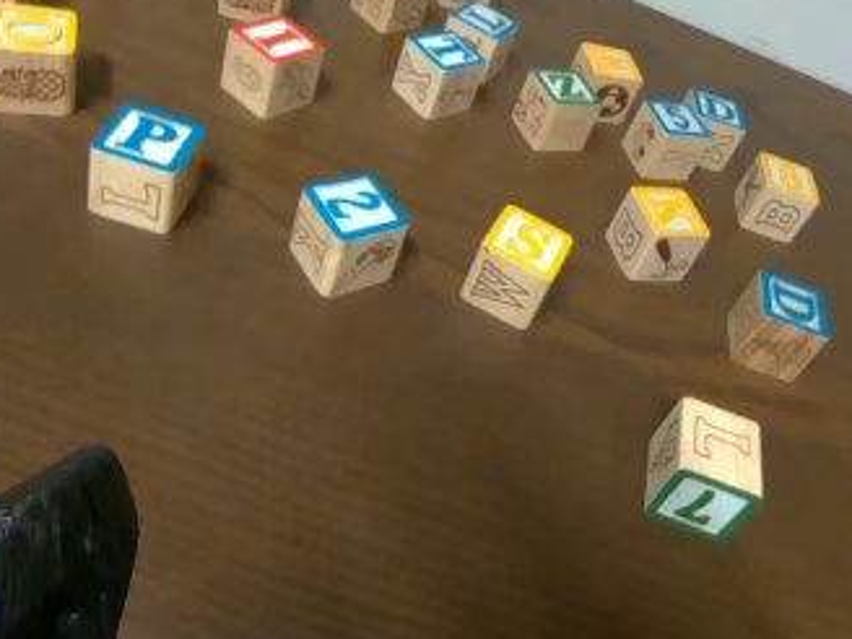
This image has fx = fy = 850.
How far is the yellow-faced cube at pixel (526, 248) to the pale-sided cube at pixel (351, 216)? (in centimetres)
About 6.6 centimetres apart.
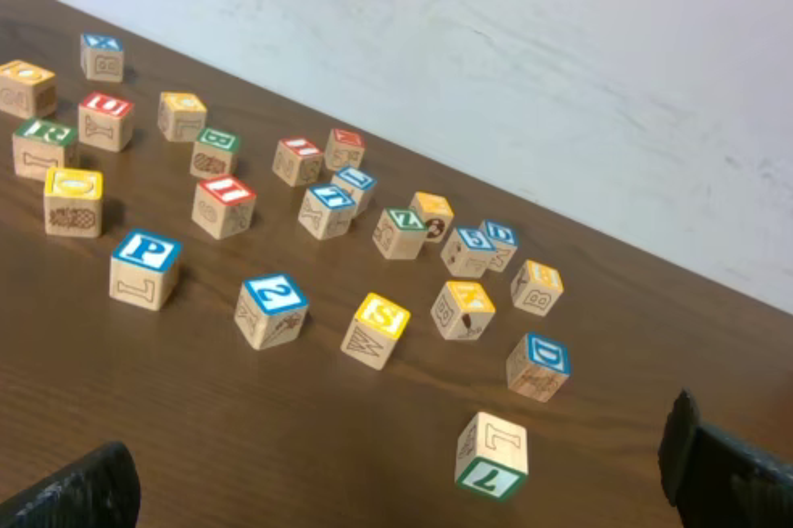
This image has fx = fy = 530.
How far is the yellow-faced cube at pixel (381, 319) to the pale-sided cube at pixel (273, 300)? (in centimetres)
About 6.6 centimetres apart.
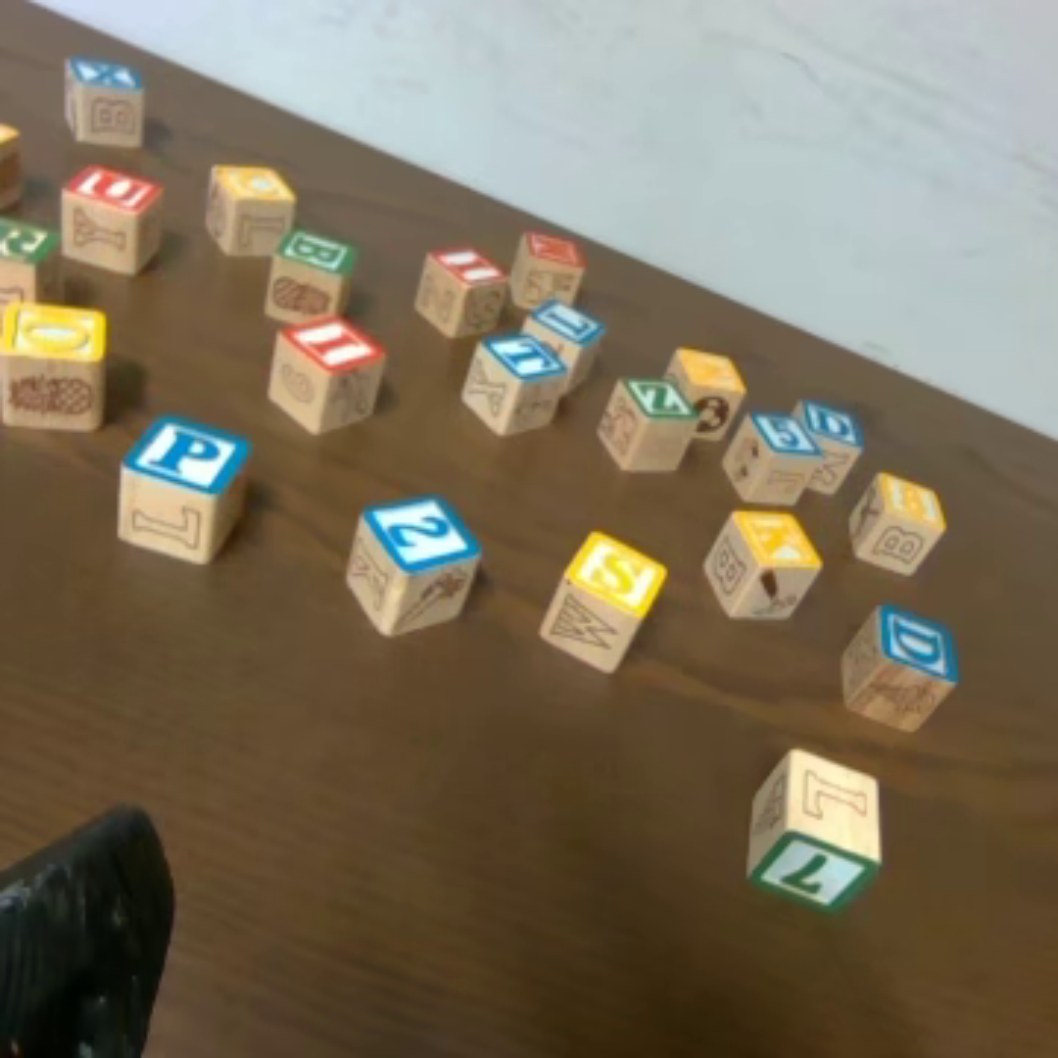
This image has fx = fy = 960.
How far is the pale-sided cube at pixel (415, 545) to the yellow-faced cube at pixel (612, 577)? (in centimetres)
About 6.6 centimetres apart.
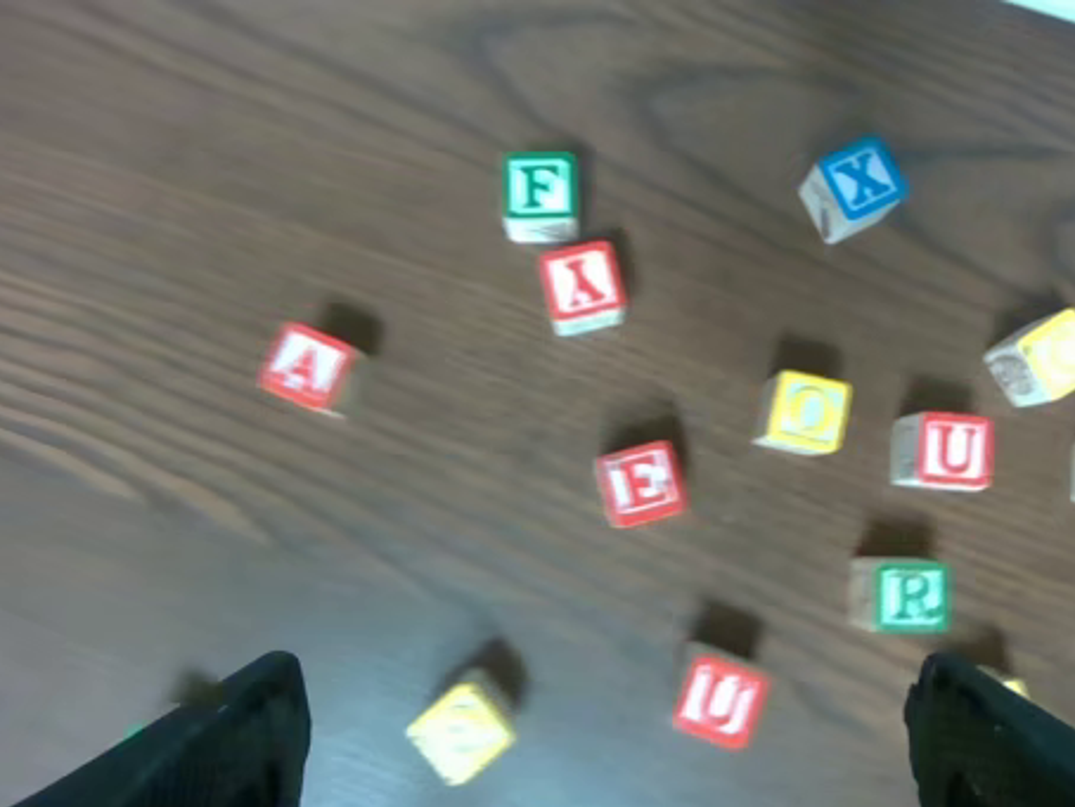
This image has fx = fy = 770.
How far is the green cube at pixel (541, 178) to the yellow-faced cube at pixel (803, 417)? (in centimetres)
About 15.0 centimetres apart.
